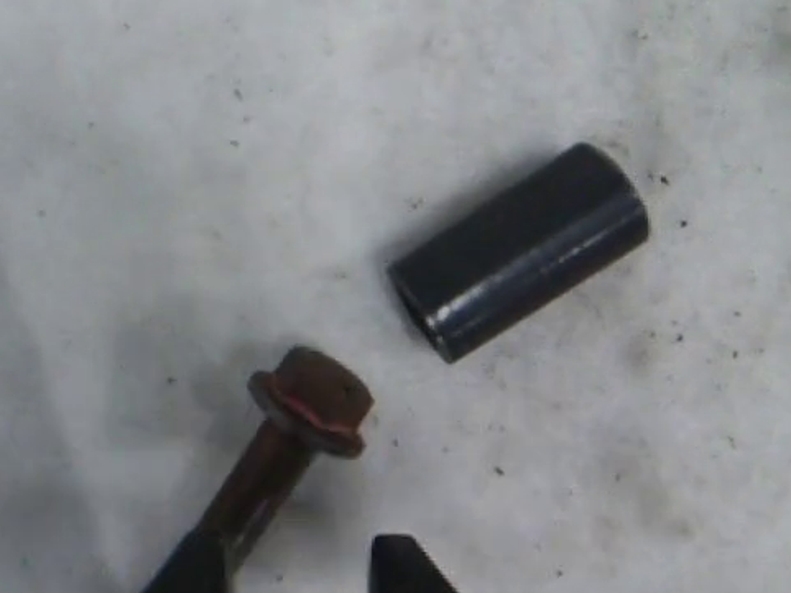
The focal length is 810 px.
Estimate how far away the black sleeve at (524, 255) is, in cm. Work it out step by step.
True size ≈ 1.7 cm
Opposite edges: (489, 200), (552, 300)
Size in the image = sqrt((552 - 489)^2 + (300 - 200)^2) = 118 px
Distance = focal length * true size / size in the image = 810 * 1.7 / 118 = 11.7 cm
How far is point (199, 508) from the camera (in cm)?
13.9
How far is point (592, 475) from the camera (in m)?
0.135
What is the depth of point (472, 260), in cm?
11.8
